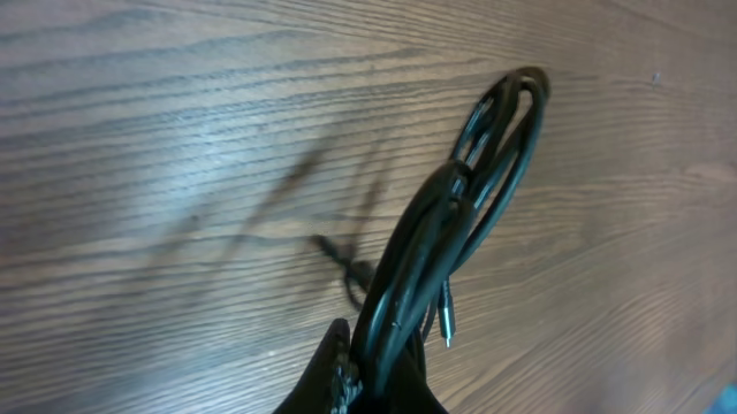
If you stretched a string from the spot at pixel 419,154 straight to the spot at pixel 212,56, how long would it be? 160 millimeters
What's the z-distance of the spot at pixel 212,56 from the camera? 213 millimeters
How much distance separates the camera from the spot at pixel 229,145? 220 millimeters
